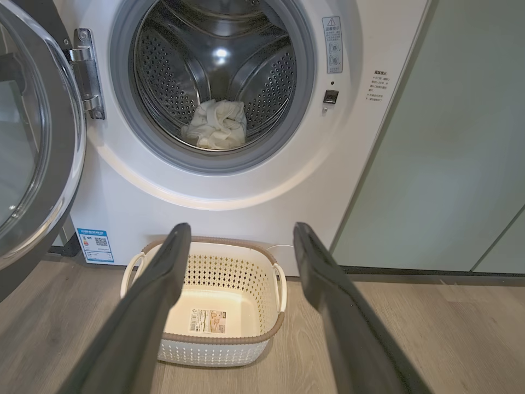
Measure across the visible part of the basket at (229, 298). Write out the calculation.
Real span ≈ 24.5 cm
Edge pixels: (213, 366), (244, 242)
Span in pixels = √((244 − 213)² + (366 − 242)²) = 128 px
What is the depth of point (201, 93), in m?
0.730
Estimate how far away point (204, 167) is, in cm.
52.5
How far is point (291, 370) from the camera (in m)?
0.525
